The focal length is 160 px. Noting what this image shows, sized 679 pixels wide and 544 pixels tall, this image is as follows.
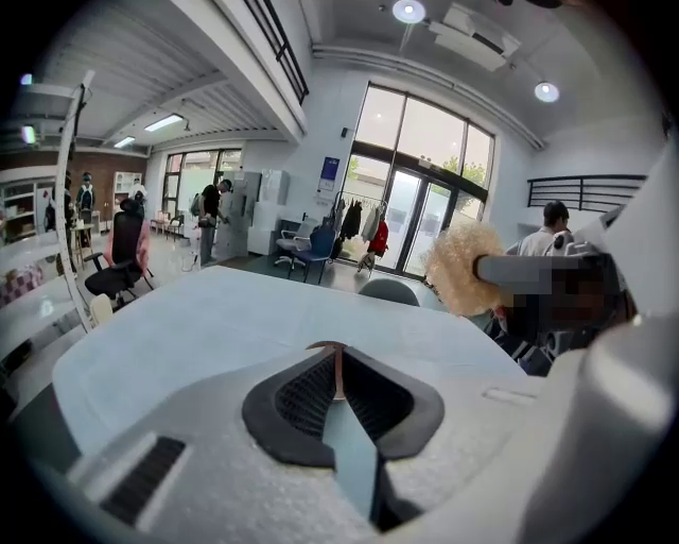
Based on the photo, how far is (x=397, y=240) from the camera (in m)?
3.49

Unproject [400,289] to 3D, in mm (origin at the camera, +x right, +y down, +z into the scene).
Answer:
(272, 102, 684)

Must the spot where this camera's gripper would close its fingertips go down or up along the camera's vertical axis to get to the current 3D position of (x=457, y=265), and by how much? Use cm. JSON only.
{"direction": "up", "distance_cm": 5.5}

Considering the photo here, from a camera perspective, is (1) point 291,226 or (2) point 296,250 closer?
(2) point 296,250

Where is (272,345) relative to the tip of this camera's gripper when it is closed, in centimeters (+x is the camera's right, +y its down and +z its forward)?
(-15.2, 11.6, 19.6)

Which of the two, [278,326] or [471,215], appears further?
[471,215]

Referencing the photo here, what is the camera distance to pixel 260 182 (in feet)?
8.77

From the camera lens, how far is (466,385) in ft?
0.90

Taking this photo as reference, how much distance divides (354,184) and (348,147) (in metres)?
0.78

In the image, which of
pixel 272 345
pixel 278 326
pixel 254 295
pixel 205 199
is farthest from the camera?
pixel 205 199

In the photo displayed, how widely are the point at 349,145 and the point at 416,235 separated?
2417 millimetres

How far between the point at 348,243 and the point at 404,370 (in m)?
3.28

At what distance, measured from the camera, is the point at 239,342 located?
28.5 cm

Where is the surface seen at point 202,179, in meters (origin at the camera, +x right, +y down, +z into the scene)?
(-3.513, -2.242, 3.028)

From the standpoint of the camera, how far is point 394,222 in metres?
3.39

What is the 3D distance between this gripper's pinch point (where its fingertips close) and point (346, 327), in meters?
0.34

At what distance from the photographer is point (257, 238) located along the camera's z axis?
9.265ft

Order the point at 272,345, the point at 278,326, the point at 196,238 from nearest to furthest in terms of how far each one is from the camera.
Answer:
the point at 272,345 → the point at 278,326 → the point at 196,238

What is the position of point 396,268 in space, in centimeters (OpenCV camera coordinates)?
(133.1, 3.9, 362.9)

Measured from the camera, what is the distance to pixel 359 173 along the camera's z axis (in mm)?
3094

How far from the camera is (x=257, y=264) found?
8.180 feet

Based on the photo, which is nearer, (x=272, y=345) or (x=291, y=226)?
(x=272, y=345)

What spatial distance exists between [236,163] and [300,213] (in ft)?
7.05

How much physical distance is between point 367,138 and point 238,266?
3612 mm

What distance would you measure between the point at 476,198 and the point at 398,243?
7.900 ft

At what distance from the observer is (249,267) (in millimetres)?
2323

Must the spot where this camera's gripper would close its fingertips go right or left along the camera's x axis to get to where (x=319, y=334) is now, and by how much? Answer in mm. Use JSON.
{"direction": "left", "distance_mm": 57}
